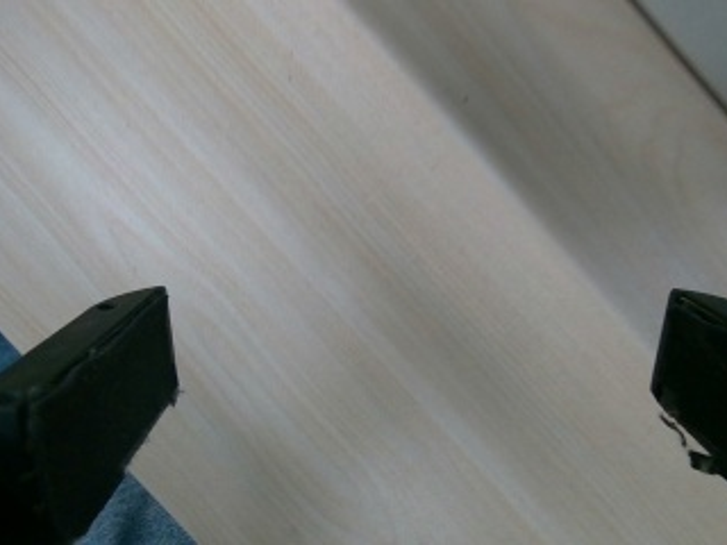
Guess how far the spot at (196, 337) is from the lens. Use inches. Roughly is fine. about 8 in
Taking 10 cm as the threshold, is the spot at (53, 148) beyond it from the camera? yes
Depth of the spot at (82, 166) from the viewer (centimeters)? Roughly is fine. about 20 cm
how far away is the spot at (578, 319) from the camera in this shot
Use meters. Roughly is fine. about 0.20 m
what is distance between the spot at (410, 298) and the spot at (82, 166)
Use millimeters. about 141 mm
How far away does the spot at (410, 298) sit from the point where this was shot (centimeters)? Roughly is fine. about 20 cm
